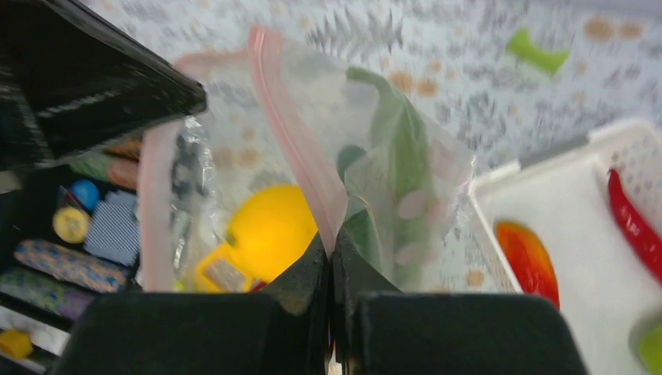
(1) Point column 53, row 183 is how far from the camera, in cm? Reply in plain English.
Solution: From the viewpoint of this photo, point column 53, row 183 is 51.3 centimetres away.
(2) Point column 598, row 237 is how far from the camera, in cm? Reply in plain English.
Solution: The distance between the lens and point column 598, row 237 is 41.1 centimetres.
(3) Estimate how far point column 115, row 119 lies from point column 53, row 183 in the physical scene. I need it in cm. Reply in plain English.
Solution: Point column 115, row 119 lies at a distance from point column 53, row 183 of about 48.4 centimetres.
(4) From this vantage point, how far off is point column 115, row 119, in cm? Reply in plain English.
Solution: Point column 115, row 119 lies at roughly 15.8 centimetres from the camera.
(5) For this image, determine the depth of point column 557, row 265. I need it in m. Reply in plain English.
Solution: Along the camera's viewing axis, point column 557, row 265 is 0.410 metres out.
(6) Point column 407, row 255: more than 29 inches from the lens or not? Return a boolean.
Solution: False
